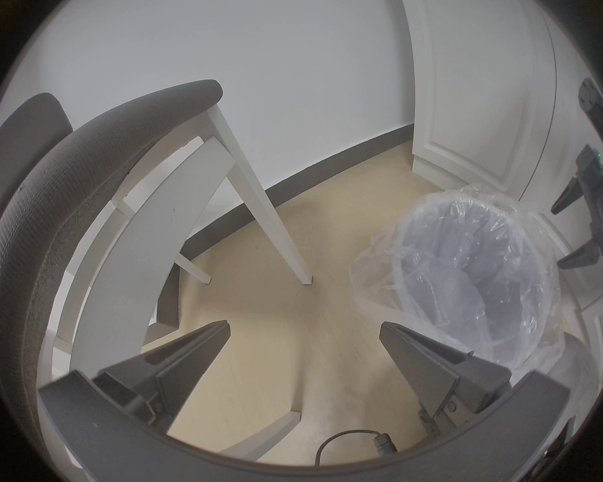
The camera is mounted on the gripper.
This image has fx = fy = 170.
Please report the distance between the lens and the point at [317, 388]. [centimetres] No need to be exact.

28 cm.

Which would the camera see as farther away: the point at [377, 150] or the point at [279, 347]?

The point at [377, 150].

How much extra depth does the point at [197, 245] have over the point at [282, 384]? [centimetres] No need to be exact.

31 cm.

